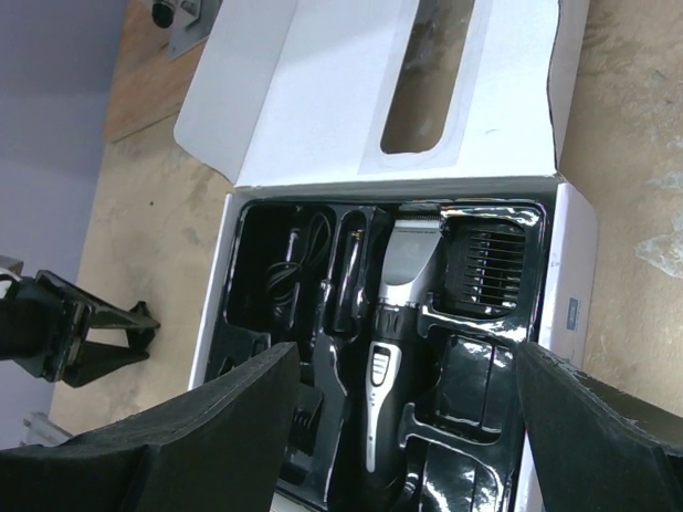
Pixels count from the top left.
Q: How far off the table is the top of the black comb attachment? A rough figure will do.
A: 51 mm
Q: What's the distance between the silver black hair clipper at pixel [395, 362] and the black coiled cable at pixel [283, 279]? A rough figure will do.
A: 140 mm
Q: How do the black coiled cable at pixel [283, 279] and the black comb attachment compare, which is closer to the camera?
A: the black comb attachment
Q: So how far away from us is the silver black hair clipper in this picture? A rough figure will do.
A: 274 mm
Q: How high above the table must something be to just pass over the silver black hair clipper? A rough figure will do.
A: 51 mm
